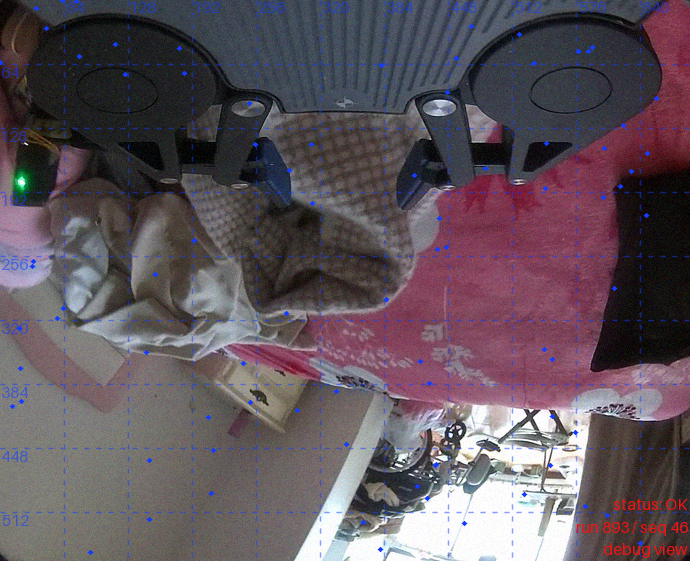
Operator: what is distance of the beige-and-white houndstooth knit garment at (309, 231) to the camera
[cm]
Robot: 36.4cm
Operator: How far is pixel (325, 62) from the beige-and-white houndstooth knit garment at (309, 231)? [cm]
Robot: 31.3cm
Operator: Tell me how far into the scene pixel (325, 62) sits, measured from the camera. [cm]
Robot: 5.3cm
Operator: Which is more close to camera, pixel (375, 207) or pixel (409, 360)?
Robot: pixel (375, 207)
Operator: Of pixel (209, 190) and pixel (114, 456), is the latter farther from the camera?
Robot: yes
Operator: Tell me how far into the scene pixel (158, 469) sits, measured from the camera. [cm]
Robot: 136.6cm
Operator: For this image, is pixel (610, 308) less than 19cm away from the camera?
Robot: no
